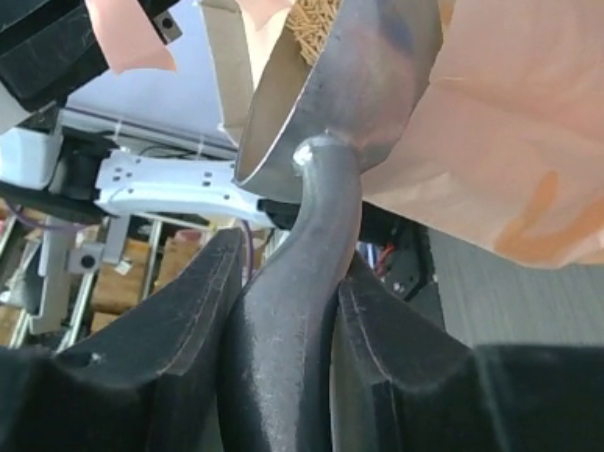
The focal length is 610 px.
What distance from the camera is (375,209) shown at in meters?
0.637

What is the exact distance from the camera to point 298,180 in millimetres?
155

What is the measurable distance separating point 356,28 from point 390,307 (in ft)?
0.244

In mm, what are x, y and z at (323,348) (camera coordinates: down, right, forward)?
(20, 3, 101)

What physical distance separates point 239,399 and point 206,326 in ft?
0.042

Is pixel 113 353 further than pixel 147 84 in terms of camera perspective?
No

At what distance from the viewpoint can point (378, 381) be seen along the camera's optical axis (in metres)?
0.063

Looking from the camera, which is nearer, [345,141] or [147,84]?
[345,141]

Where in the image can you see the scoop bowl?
[373, 30]

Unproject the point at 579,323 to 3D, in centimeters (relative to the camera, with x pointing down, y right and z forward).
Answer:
(6.1, 17.5, 39.3)

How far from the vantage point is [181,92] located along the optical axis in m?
0.907

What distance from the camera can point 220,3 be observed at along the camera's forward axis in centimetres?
52.6

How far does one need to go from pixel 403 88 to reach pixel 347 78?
1.8cm

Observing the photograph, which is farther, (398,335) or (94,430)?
(398,335)

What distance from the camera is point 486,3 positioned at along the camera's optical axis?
0.608 feet

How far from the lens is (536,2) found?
0.626ft

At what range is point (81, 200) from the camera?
2.120 ft
